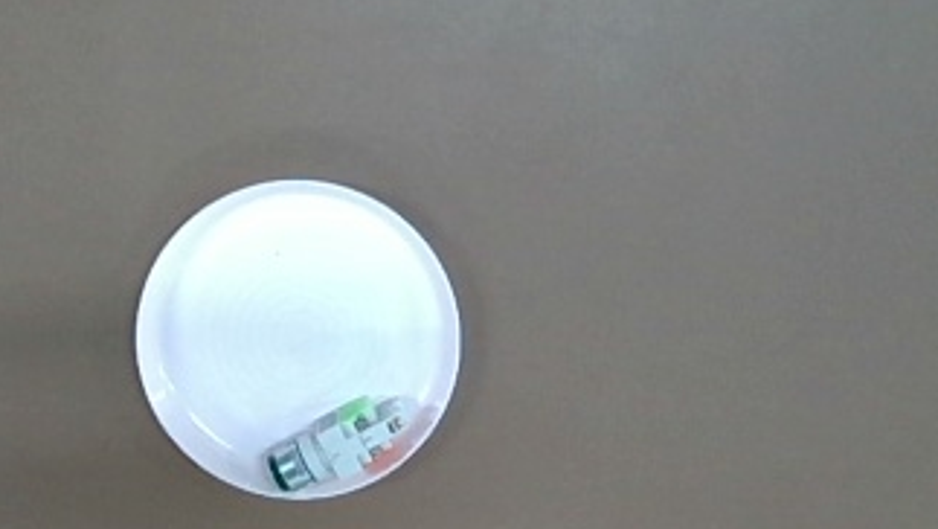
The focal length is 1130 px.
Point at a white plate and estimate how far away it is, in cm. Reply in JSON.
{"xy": [291, 297], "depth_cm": 65.1}
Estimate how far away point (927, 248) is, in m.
0.65
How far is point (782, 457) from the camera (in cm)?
66.6
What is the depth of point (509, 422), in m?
0.66
